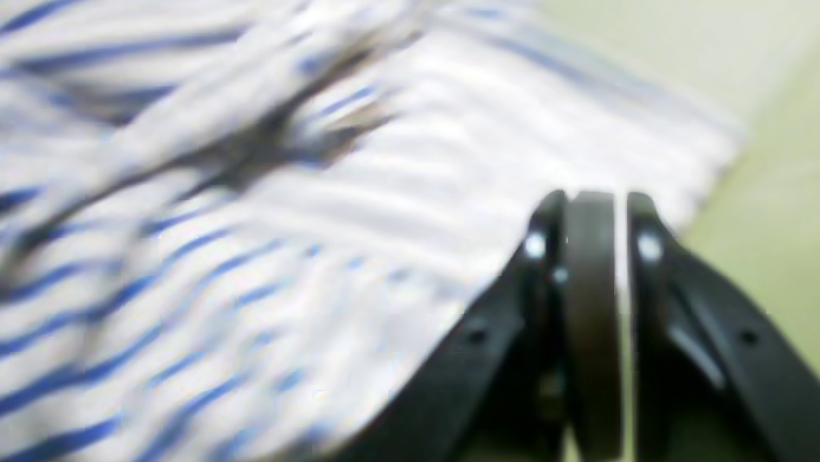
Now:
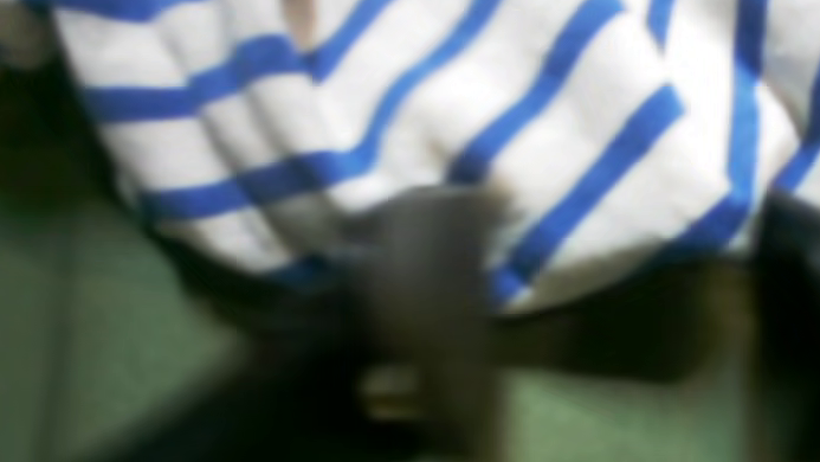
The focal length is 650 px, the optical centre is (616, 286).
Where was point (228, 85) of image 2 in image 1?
[54, 387]
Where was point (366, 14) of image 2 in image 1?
[145, 339]
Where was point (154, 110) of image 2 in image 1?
[3, 405]
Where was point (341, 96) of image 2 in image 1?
[127, 388]
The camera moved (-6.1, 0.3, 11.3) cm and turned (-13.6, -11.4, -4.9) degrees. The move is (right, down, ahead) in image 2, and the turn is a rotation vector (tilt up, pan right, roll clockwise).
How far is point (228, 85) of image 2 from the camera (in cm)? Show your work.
In image 1: (54, 387)
Lens distortion: small
With the camera's turn undone = (54, 387) rotated by (13.6, 11.4, 4.9) degrees = (250, 191)
Disparity in y = 191 - 85 = 106 px
Pixels from centre = 191 - 286 = -95 px
Depth = (focal length × move down - pixels from centre × move ahead) / disparity = (650 × 0.3 - (-95) × 11.3) / 106 = (195 - (-1073.5)) / 106 = 1268.5 / 106 = 12.0 cm
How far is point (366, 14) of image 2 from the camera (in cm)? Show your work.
In image 1: (145, 339)
Lens distortion: small
With the camera's turn undone = (145, 339) rotated by (13.6, 11.4, 4.9) degrees = (318, 155)
Disparity in y = 155 - 14 = 141 px
Pixels from centre = 155 - 286 = -131 px
Depth = (focal length × move down - pixels from centre × move ahead) / disparity = (650 × 0.3 - (-131) × 11.3) / 141 = (195 - (-1480.3)) / 141 = 1675.3 / 141 = 11.9 cm
